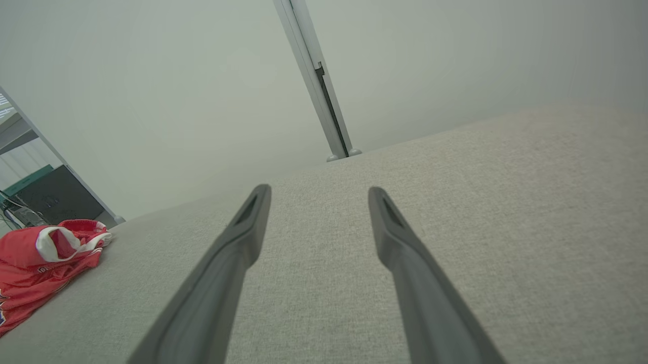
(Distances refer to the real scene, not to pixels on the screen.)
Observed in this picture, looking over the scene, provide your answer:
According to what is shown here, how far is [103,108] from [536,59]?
120.7 centimetres

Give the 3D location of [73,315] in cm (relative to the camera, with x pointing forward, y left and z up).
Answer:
(31.9, 34.3, -18.9)

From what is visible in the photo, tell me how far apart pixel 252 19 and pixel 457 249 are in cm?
64.5

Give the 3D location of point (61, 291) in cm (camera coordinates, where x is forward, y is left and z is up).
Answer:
(38.9, 43.8, -19.1)

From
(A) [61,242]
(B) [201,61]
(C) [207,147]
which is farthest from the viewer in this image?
(C) [207,147]

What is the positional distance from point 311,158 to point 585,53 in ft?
2.334

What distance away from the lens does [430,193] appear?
0.904ft

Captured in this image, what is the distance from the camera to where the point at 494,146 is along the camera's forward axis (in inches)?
12.25

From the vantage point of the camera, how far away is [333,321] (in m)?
0.193

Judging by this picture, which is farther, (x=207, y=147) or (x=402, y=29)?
(x=207, y=147)

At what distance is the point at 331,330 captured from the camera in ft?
0.617

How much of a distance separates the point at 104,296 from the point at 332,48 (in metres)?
0.641

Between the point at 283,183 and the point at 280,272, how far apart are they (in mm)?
205

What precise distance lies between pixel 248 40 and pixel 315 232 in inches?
21.60

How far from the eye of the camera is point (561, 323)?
0.143m

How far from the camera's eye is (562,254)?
0.573ft

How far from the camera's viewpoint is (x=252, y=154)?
781 mm

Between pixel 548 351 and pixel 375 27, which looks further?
pixel 375 27

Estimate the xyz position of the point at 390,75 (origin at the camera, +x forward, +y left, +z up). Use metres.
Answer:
(0.613, -0.168, 0.257)

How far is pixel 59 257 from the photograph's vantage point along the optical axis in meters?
0.371

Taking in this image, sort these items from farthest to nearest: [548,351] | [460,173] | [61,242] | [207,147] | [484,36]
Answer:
[207,147], [484,36], [61,242], [460,173], [548,351]

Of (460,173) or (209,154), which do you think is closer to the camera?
(460,173)

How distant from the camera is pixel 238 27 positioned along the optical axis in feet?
1.955
